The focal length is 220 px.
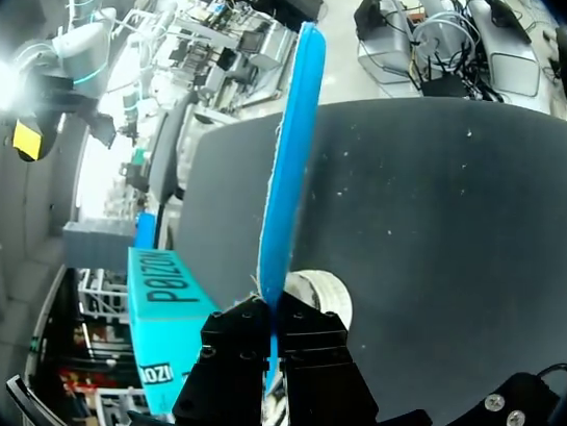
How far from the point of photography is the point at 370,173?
19.0 cm

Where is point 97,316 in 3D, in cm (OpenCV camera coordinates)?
(-313.1, 174.8, 239.5)

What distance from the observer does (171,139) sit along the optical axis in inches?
46.96

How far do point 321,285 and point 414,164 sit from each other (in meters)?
0.130

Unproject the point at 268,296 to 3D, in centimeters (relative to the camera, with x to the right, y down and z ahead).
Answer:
(-0.6, 3.8, 9.5)

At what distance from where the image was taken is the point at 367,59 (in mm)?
705

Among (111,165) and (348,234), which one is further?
(111,165)

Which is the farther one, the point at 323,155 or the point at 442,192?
the point at 323,155

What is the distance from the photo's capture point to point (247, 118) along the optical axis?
6.621 ft

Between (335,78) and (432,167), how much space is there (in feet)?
4.601

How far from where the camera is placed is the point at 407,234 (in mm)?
156

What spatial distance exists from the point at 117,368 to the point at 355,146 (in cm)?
267.0

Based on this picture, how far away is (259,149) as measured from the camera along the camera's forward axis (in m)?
0.342

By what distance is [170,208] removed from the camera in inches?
47.82

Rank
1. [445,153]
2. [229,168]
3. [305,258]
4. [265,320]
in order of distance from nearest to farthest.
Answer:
[265,320] → [445,153] → [305,258] → [229,168]

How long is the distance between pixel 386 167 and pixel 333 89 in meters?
1.321

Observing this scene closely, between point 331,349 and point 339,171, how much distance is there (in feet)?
0.588

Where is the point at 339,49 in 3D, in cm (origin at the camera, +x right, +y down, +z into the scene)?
(42.2, -118.1, 123.2)

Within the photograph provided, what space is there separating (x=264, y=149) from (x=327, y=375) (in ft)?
1.034

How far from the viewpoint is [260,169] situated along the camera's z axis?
32.8cm

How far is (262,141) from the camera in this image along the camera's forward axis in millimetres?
338

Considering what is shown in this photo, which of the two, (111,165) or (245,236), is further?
(111,165)

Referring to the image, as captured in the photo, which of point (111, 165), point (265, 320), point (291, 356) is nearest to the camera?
point (291, 356)
